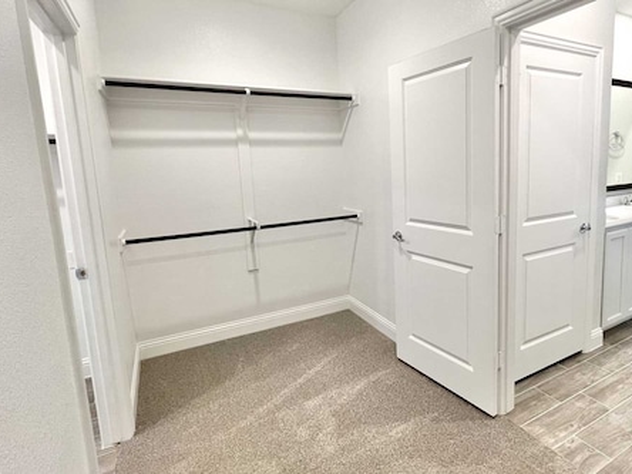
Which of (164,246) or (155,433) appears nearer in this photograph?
(155,433)

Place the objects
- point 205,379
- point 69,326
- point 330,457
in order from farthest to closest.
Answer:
1. point 205,379
2. point 330,457
3. point 69,326

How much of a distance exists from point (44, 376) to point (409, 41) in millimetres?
2448

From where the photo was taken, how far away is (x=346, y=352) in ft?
9.63

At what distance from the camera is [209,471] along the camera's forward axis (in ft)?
6.29

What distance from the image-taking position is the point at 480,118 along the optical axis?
1.88m

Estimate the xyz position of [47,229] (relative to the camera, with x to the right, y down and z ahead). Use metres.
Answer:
(-0.73, -0.02, 1.20)

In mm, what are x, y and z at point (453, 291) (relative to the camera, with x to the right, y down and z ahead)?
(795, 311, 2199)

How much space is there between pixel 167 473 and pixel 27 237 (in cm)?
142

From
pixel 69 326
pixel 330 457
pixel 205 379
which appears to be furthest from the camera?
pixel 205 379

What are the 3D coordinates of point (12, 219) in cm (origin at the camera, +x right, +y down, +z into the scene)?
(-64, -4, 95)

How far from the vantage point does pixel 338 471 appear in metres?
1.81

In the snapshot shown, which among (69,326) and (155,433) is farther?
(155,433)

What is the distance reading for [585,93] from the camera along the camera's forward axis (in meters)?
2.29

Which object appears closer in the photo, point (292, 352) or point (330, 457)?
point (330, 457)

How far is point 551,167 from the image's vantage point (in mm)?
2215

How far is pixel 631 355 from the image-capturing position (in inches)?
97.1

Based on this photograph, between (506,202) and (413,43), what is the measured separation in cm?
122

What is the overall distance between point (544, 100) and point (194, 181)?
247cm

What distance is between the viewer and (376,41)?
9.29 feet

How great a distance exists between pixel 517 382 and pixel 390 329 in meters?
1.01

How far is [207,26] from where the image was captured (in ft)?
9.94

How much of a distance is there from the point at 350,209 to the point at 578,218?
5.89ft
